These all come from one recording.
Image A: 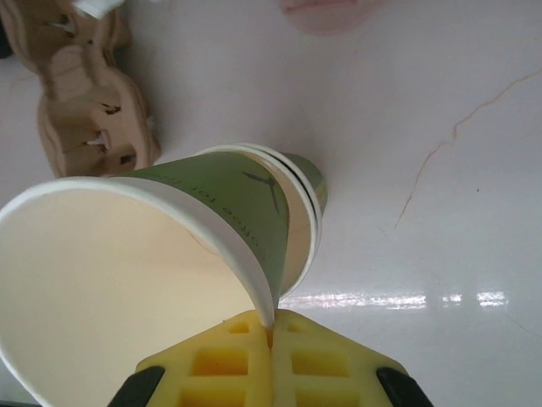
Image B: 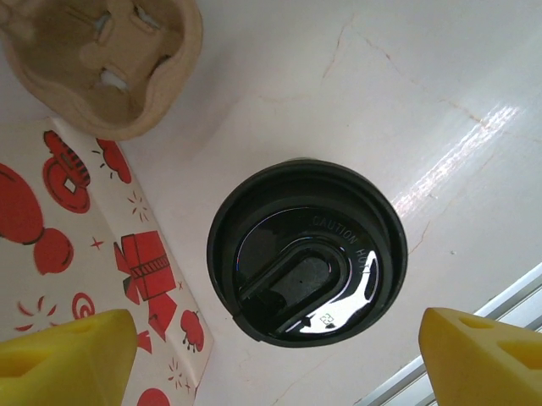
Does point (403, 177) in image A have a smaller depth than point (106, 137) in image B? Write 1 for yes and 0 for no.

0

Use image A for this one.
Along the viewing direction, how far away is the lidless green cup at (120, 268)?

approximately 14 cm

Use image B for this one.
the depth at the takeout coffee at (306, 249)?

approximately 13 cm

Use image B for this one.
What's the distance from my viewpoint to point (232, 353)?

approximately 30 cm

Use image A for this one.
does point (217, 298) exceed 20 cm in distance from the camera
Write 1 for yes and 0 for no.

0

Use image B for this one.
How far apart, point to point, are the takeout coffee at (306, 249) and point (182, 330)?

approximately 16 cm

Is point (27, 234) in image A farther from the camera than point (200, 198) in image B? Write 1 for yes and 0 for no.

0

